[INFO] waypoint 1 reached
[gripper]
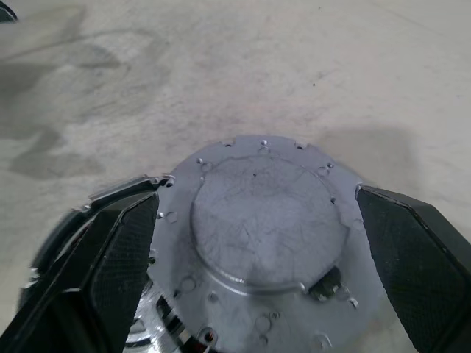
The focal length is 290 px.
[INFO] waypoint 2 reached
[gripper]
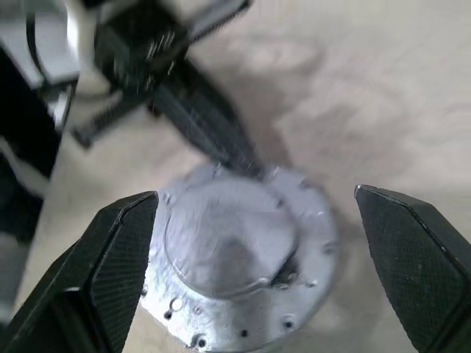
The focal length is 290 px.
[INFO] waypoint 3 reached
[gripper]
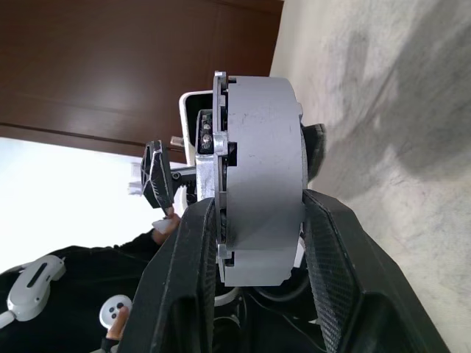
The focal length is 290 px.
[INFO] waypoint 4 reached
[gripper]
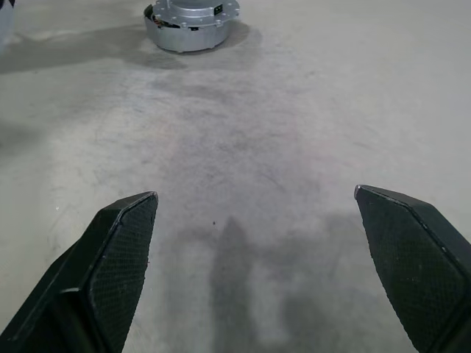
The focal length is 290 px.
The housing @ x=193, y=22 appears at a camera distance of 11.1 inches.
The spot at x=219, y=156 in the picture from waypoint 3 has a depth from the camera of 3.8 inches.
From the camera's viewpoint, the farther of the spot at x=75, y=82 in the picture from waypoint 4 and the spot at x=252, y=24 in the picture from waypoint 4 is the spot at x=252, y=24 in the picture from waypoint 4.
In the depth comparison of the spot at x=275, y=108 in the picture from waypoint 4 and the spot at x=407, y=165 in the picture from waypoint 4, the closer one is the spot at x=407, y=165 in the picture from waypoint 4.
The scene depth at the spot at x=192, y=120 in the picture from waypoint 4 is 8.8 inches.
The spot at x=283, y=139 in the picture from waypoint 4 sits 8.3 inches from the camera.
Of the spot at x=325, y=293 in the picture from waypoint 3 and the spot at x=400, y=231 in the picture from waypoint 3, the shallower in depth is the spot at x=325, y=293 in the picture from waypoint 3.
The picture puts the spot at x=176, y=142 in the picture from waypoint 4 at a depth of 8.2 inches.
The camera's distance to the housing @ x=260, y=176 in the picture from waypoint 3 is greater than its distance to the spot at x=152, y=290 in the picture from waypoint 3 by 1.3 inches.
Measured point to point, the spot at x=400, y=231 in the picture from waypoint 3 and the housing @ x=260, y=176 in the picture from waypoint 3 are 5.9 inches apart.
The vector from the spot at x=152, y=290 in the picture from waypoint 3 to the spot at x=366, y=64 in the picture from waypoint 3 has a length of 10.4 inches.
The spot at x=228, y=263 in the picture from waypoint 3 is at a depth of 4.2 inches.
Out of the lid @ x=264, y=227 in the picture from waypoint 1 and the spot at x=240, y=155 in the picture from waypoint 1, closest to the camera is the lid @ x=264, y=227 in the picture from waypoint 1.
